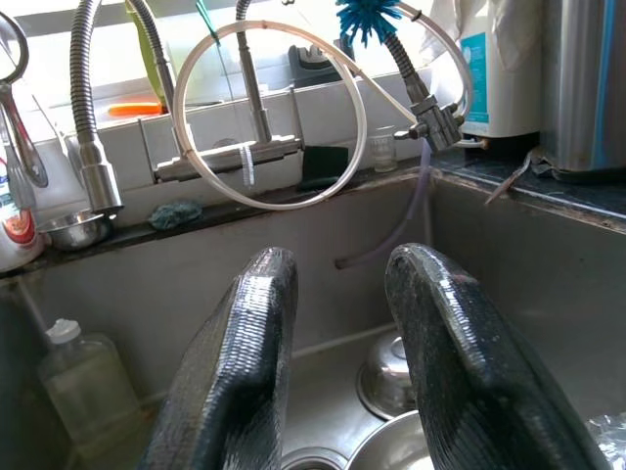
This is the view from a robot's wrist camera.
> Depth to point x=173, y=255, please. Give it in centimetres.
roughly 48.9cm
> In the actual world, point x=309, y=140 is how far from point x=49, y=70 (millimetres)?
roughly 333mm
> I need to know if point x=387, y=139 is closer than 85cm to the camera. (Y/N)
Y
